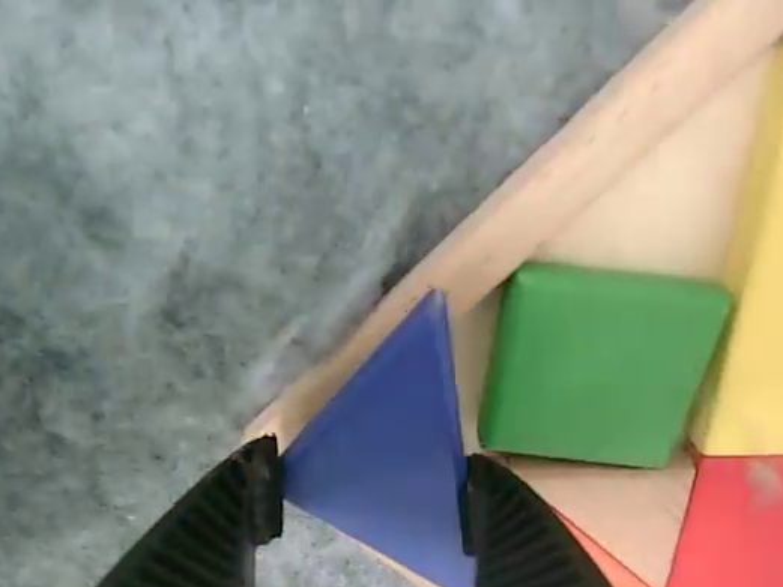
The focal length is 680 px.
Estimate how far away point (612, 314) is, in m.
0.113
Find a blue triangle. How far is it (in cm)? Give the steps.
Position in the image: (383, 436)
Edge pixels: (285, 458), (462, 445)
Apparent size = sqrt((462 - 285)^2 + (458 - 445)^2) = 177 px
Physical size: about 3.2 cm
Depth = focal length * physical size / apparent size = 680 * 3.2 / 177 = 12.3 cm
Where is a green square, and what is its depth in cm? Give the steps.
Position in the image: (600, 362)
Edge pixels: (492, 351), (704, 379)
Apparent size = sqrt((704 - 492)^2 + (379 - 351)^2) = 214 px
Physical size: about 3.6 cm
Depth = focal length * physical size / apparent size = 680 * 3.6 / 214 = 11.4 cm
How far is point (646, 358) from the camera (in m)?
0.116
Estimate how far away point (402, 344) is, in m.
0.106
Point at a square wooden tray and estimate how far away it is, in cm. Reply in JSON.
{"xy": [579, 165], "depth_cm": 10.4}
